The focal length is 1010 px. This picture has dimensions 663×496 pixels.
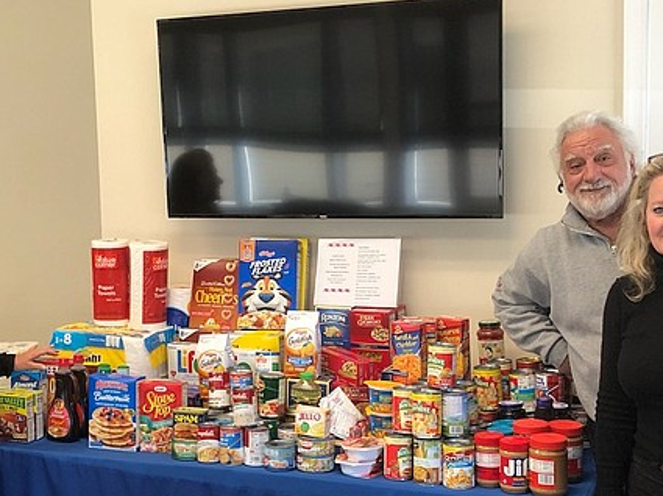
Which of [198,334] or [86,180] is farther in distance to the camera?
[86,180]

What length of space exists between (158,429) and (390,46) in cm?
139

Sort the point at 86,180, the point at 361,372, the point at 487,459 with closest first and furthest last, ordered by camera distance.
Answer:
the point at 487,459 → the point at 361,372 → the point at 86,180

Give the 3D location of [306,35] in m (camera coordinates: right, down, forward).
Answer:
(-0.08, -0.69, 3.30)

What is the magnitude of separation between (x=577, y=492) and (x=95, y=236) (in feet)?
9.26

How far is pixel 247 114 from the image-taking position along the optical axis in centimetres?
340

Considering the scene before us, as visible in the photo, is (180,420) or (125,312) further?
(125,312)

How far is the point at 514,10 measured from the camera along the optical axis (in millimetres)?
3139

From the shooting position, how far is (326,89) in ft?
10.8

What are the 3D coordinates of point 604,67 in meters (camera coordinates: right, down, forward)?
(0.81, -0.53, 3.06)

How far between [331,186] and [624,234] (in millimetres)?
1367

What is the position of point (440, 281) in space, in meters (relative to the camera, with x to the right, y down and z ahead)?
(0.36, 0.11, 3.32)

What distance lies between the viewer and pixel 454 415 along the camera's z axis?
238 cm

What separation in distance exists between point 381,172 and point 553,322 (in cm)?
90

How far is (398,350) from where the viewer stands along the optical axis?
106 inches

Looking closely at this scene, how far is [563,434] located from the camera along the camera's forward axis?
2295 millimetres

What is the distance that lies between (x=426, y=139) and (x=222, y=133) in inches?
27.9

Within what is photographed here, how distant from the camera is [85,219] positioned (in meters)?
4.55

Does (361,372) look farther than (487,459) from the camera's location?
Yes

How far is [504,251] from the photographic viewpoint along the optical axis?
3.23 metres

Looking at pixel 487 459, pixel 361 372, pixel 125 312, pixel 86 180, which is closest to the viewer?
pixel 487 459

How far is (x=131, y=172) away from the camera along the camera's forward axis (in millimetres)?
3649

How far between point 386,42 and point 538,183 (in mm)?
647
